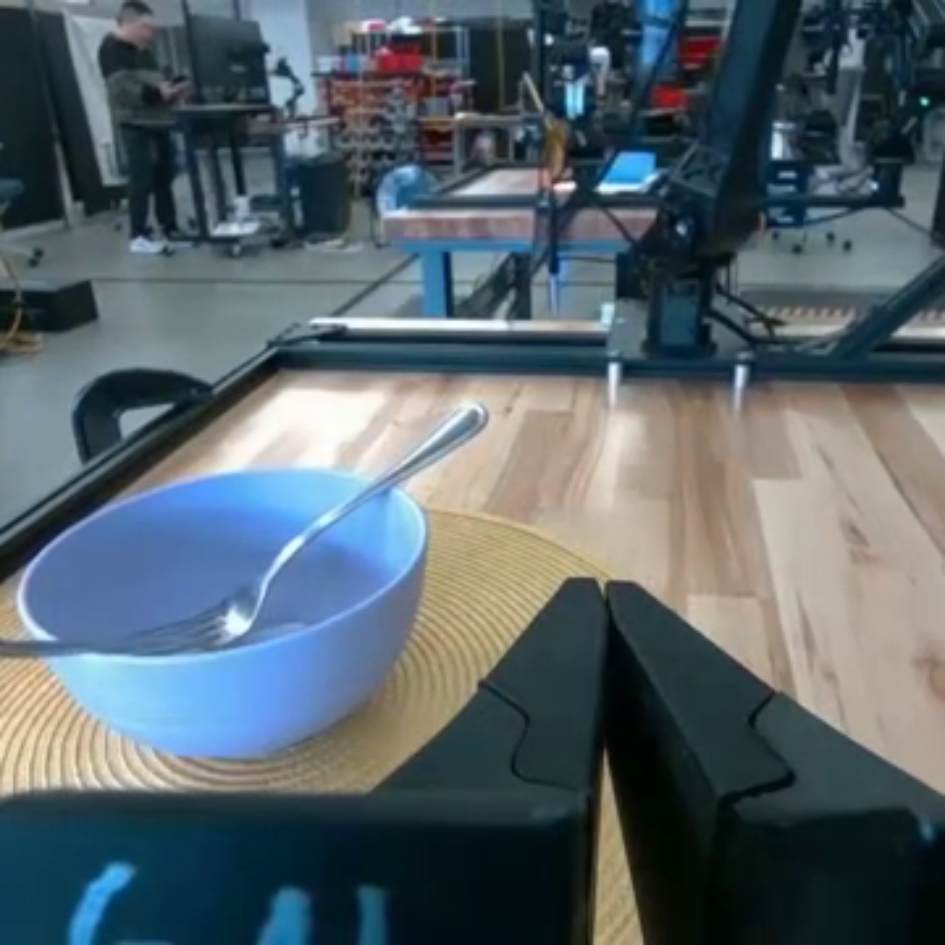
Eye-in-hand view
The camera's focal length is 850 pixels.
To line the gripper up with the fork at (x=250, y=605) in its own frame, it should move 14 cm left and 13 cm down.
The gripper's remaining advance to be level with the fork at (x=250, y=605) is 24 cm.
